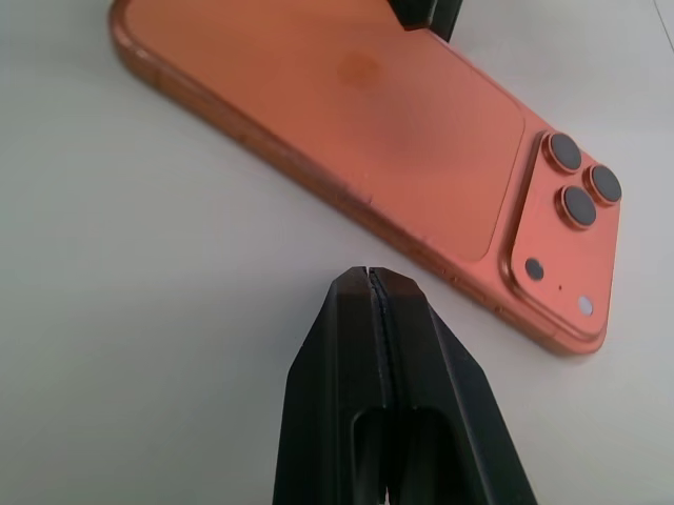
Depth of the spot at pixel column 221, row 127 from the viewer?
103 mm
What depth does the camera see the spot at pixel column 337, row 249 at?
107 mm
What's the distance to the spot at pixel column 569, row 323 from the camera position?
115 mm
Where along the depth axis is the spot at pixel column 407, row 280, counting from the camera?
84 mm
